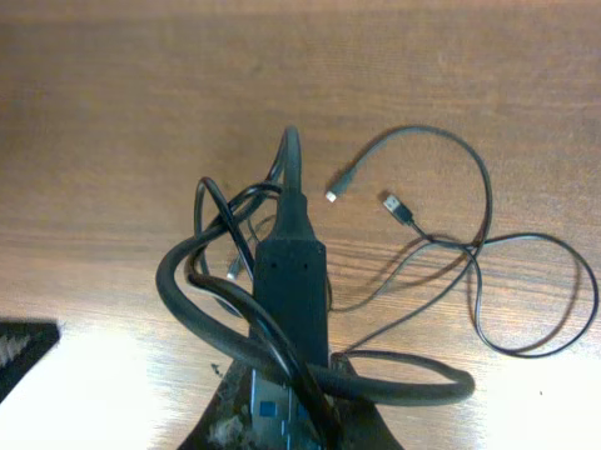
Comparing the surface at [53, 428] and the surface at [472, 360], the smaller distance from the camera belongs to the surface at [472, 360].
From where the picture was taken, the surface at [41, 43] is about 47.5 cm away.
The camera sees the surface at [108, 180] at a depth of 45.9 cm.
